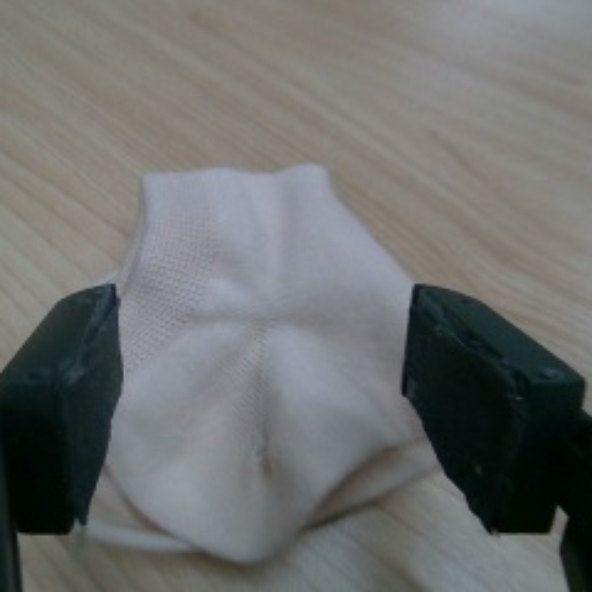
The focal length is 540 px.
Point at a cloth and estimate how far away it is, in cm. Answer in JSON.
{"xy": [267, 427], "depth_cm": 9.7}
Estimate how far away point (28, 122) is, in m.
0.195
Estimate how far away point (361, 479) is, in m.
0.117
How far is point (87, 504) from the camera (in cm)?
7.5
